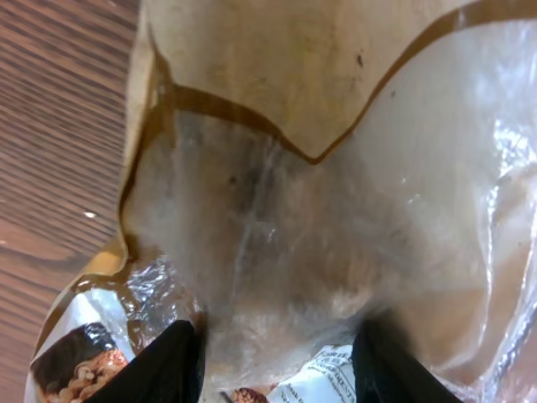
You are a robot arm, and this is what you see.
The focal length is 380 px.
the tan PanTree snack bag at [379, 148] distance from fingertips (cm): 6
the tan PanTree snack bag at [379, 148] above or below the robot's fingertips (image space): above
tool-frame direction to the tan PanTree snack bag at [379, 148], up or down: up
